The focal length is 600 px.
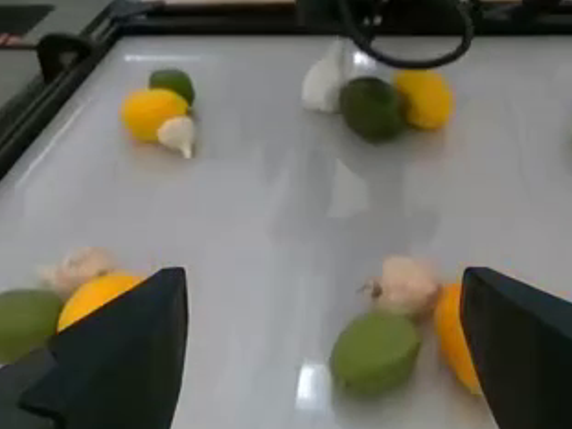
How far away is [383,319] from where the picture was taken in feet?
1.157

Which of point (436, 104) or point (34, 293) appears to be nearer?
point (34, 293)

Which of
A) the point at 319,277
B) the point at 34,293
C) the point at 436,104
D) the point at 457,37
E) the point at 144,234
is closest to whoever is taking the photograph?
the point at 34,293

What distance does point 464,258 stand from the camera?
436 millimetres

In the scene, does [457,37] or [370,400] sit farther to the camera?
[457,37]

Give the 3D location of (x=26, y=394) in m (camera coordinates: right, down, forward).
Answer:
(-0.027, 0.019, 0.062)

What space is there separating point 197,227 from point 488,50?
407 millimetres

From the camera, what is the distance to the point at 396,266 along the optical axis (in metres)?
0.381

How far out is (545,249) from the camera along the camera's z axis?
0.437 meters

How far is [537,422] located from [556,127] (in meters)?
0.527

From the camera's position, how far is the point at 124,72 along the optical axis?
0.696m

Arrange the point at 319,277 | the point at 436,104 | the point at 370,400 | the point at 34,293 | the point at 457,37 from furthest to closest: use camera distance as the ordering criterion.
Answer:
the point at 457,37, the point at 436,104, the point at 319,277, the point at 34,293, the point at 370,400

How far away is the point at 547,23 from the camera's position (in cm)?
69.2

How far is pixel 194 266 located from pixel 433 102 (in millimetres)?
263

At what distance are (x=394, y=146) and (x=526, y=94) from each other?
0.527 ft

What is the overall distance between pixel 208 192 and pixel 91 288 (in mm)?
164

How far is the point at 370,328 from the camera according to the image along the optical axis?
348mm

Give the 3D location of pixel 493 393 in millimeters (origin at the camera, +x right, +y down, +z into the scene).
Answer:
(33, 28, 95)

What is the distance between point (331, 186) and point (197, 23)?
0.375 meters

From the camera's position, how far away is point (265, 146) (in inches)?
22.05

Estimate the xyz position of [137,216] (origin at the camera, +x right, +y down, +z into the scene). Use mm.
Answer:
(-124, 1, 494)

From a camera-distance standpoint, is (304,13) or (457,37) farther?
(457,37)

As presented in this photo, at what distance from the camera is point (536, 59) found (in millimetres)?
651
